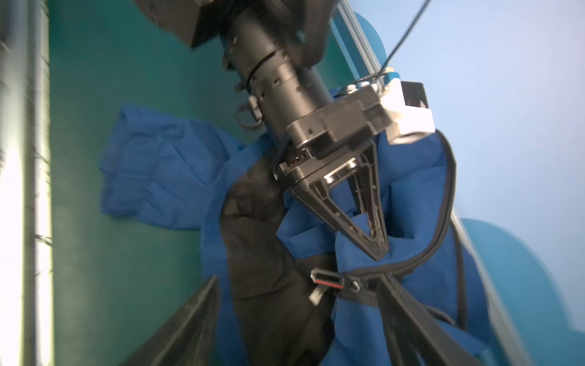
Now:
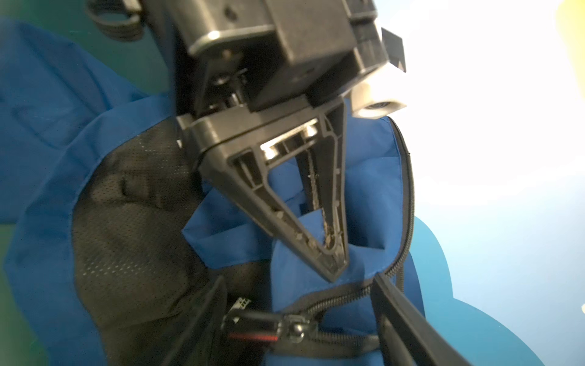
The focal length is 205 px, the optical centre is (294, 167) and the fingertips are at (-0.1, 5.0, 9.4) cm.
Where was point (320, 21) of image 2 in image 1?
[348, 119]
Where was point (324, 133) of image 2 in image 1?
[361, 164]
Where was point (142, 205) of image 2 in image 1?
[249, 217]
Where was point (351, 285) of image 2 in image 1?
[392, 264]
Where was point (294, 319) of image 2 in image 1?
[352, 278]
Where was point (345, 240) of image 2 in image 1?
[384, 233]
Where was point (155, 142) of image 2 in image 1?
[254, 175]
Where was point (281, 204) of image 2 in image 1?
[337, 208]
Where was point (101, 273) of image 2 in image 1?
[238, 256]
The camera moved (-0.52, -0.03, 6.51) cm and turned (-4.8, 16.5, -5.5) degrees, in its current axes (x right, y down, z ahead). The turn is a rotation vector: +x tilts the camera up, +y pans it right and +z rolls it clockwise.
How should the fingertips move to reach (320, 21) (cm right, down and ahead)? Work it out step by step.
Match in image 1: (348, 119)
Lens distortion: small
Corrected for the turn = (348, 119) rotated by (4.8, -16.5, 5.5) degrees = (293, 105)
Parallax in y = 105 − 21 = 84 px
Pixels from centre = 105 − 167 = -62 px
Depth = (focal length × move down − pixels from centre × move ahead) / parallax = (205 × (-0.03) − (-62) × 6.51) / 84 = (-6.15 − (-403.62)) / 84 = 397.47 / 84 = 4.7 cm
Right of the camera ≈ 0.6 cm
Down from the camera ≈ -3.2 cm
Offset = (right, down, depth) − fingertips = (0.6, -3.2, 4.7) − (-0.1, 5.0, 9.4) = (0.7, -8.2, -4.7) cm
Between the fingers? no
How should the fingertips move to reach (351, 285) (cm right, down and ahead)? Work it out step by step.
Match in image 1: (392, 264)
Lens distortion: small
Corrected for the turn = (392, 264) rotated by (4.8, -16.5, 5.5) degrees = (317, 242)
Parallax in y = 242 − 285 = -43 px
Pixels from centre = 242 − 167 = 75 px
Depth = (focal length × move down − pixels from centre × move ahead) / parallax = (205 × (-0.03) − 75 × 6.51) / (-43) = (-6.15 − 488.25) / (-43) = -494.4 / (-43) = 11.5 cm
Right of the camera ≈ 3.2 cm
Down from the camera ≈ 6.2 cm
Offset = (right, down, depth) − fingertips = (3.2, 6.2, 11.5) − (-0.1, 5.0, 9.4) = (3.3, 1.2, 2.1) cm
Between the fingers? no
